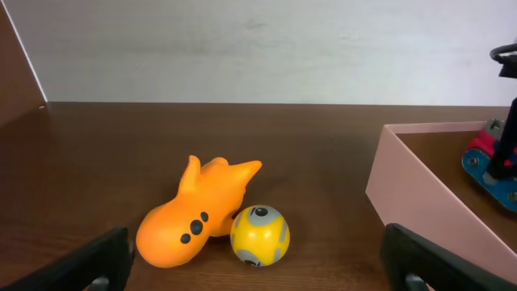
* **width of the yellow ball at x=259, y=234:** 2.2 in
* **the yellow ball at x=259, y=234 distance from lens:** 9.2 in
